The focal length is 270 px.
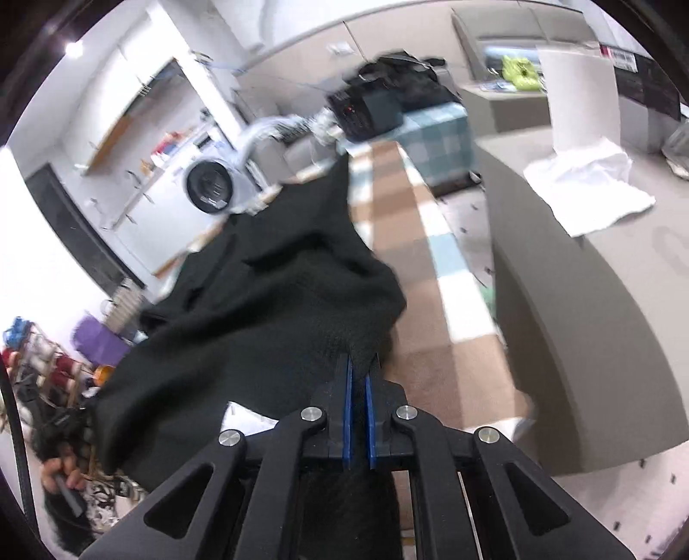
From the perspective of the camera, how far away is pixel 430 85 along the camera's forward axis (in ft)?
3.281

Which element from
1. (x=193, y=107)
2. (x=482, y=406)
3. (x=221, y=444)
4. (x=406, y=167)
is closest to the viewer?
(x=221, y=444)

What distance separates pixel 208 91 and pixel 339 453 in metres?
2.433

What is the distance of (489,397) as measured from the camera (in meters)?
0.148

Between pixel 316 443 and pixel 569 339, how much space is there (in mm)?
241

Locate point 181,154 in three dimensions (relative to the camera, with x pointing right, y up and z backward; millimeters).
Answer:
(-1551, 1265, -1719)

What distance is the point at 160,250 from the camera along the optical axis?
245.0 cm

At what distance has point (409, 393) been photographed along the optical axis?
0.176 m

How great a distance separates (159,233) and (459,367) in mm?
3176

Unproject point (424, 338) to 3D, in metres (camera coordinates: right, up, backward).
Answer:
(0.053, -0.032, -0.199)

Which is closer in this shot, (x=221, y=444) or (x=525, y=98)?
(x=221, y=444)

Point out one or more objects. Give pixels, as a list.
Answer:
- white label (245, 420)

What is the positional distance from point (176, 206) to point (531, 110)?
281.4cm

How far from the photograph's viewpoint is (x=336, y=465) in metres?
0.066

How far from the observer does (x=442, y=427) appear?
7.1 cm

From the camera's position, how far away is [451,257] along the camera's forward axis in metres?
0.241

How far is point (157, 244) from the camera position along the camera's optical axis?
2.386 meters

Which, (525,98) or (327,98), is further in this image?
(327,98)
